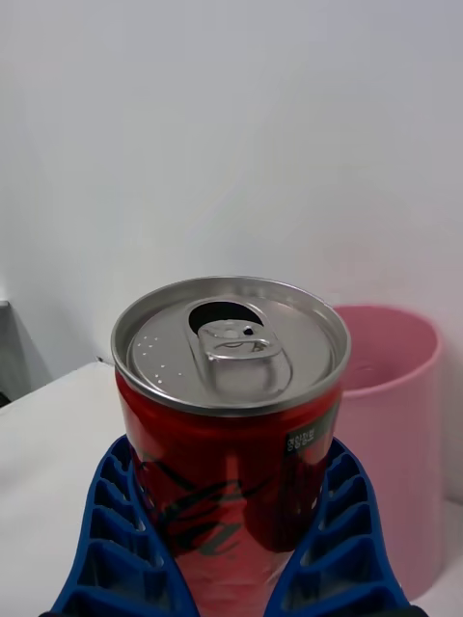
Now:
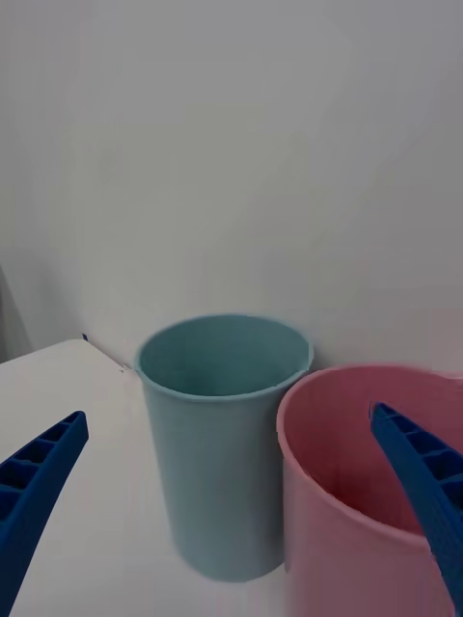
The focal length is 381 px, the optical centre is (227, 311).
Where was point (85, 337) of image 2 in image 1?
[100, 359]
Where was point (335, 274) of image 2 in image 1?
[282, 248]
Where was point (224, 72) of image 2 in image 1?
[171, 111]
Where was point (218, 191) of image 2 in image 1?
[185, 203]
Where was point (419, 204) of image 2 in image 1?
[325, 180]
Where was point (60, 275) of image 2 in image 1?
[72, 307]
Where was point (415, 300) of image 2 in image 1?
[341, 254]
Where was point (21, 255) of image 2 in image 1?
[36, 298]
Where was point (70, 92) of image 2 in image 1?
[58, 148]
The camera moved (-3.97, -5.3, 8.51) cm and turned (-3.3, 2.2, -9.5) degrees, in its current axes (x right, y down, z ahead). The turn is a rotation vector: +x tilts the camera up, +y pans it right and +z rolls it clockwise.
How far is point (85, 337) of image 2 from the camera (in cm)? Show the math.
In image 1: (100, 359)
Lens distortion: small
Corrected for the turn = (100, 359) rotated by (3.3, -2.2, 9.5) degrees = (80, 314)
Disparity in y = 314 - 337 = -23 px
Pixels from centre = 314 - 311 = 3 px
Depth = (focal length * move down - pixels from centre * move ahead) / disparity = (381 * (-5.3) - 3 * 8.51) / (-23) = (-2019.3 - 25.53) / (-23) = -2044.83 / (-23) = 88.9 cm
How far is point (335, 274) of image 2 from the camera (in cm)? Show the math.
In image 1: (282, 248)
Lens distortion: small
Corrected for the turn = (282, 248) rotated by (3.3, -2.2, 9.5) degrees = (279, 235)
Disparity in x = 279 - 335 = -56 px
Pixels from centre = 279 - 227 = 52 px
Depth = (focal length * move right - pixels from centre * move ahead) / disparity = (381 * (-3.97) - 52 * 8.51) / (-56) = (-1512.57 - 442.52) / (-56) = -1955.09 / (-56) = 34.9 cm
